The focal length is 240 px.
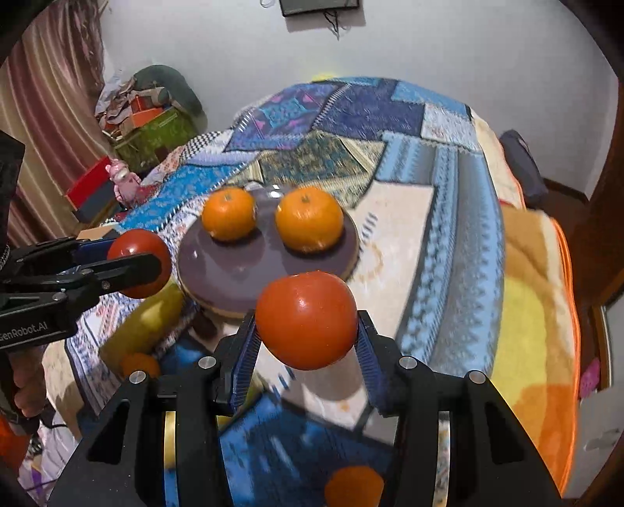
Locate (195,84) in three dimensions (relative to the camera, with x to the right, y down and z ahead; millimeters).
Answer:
(-726, -1158, 1177)

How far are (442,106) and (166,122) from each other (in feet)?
5.043

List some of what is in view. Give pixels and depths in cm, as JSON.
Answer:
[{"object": "plate", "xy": [233, 273], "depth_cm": 23.9}, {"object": "yellow fruit", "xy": [144, 323], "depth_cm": 17.6}]

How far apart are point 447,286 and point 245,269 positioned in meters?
0.194

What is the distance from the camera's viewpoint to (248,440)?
5.31 inches

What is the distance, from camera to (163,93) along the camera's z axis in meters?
1.082

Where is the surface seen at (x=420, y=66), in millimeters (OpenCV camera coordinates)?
(602, -1005, 848)

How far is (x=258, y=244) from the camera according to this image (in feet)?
0.866

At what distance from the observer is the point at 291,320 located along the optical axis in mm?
90

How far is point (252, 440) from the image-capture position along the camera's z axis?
5.31 inches

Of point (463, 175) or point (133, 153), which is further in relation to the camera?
point (133, 153)

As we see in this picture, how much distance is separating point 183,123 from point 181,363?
170.4 centimetres

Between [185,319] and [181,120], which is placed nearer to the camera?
[185,319]

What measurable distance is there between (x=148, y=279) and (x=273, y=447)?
0.458ft

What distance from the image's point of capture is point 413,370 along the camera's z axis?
68 millimetres

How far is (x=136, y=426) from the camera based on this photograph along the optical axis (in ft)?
0.135

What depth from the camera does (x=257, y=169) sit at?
15.54 inches

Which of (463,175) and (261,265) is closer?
(261,265)
